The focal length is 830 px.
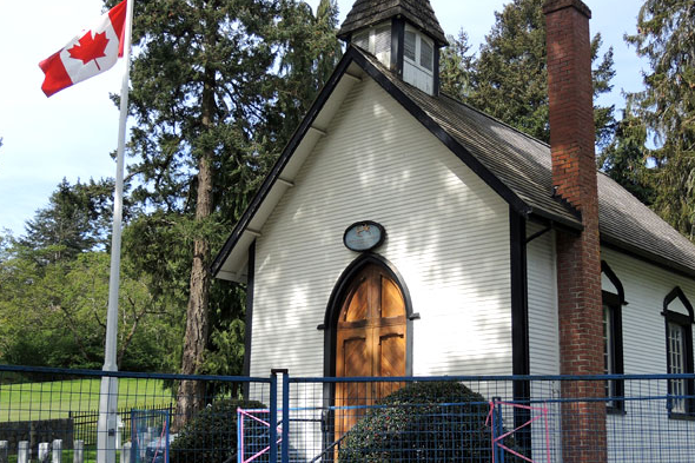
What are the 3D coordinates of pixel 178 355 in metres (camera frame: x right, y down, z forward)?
(-5.99, 4.41, 29.87)

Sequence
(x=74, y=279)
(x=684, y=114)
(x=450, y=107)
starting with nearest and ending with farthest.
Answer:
1. (x=450, y=107)
2. (x=684, y=114)
3. (x=74, y=279)

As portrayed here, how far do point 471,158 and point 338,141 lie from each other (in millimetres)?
3535

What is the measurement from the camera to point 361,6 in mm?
17307

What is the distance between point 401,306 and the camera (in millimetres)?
14119

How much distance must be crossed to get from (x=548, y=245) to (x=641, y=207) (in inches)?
424

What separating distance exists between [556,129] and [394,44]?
4.45 metres

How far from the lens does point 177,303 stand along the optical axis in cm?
2821

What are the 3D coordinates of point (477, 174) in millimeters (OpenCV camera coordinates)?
(2068, -897, 13122)

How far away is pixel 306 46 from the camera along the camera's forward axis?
992 inches

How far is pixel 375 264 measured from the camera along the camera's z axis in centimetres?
1458

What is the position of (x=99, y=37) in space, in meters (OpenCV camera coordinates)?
(-5.70, -4.47, 19.95)

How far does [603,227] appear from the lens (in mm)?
13934

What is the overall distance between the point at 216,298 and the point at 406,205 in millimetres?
12770

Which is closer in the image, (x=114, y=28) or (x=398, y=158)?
(x=398, y=158)

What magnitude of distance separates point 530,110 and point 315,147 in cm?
3130

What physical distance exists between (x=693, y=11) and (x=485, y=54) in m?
16.1

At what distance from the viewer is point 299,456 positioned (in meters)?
12.3

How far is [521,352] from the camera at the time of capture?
1223 centimetres

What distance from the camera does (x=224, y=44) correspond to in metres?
24.4

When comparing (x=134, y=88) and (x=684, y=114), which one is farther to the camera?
(x=684, y=114)

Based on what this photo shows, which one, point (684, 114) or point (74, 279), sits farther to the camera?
point (74, 279)

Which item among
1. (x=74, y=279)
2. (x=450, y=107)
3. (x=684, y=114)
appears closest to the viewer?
(x=450, y=107)
